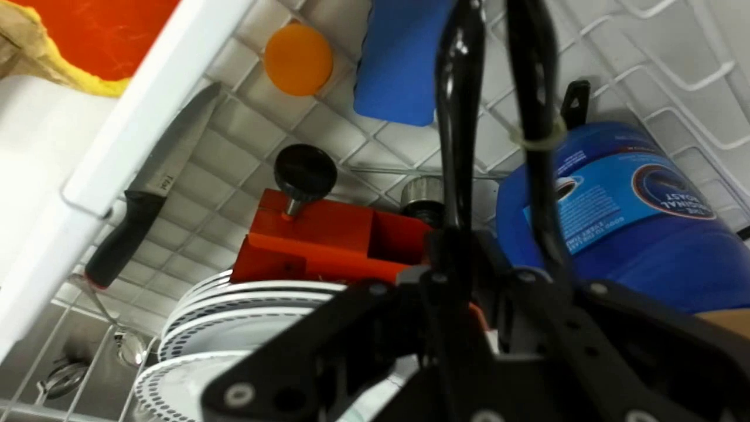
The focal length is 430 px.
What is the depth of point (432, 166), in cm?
32.9
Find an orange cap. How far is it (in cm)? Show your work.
Pixel: (299, 58)
Opposite edges: (277, 88), (319, 32)
Size in pixels = √((319 − 277)² + (88 − 32)²) = 70 px
True size ≈ 4.2 cm
Distance from the camera = focal length × true size ÷ size in pixels = 430 × 4.2 ÷ 70 = 25.8 cm
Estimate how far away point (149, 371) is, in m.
0.326
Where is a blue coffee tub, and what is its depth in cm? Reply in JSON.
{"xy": [614, 234], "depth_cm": 22.1}
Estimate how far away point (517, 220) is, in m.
0.281
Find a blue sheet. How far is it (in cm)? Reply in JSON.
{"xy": [405, 65], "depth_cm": 24.1}
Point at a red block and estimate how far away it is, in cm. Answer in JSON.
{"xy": [328, 234], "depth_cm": 28.9}
